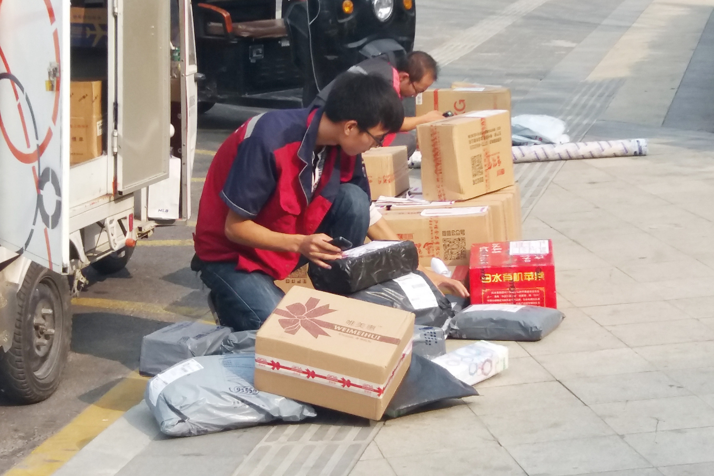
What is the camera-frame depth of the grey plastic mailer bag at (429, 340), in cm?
721.4
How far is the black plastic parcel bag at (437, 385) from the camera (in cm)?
649.8
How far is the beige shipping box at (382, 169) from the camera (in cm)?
1045.6
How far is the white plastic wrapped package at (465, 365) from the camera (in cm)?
703.2
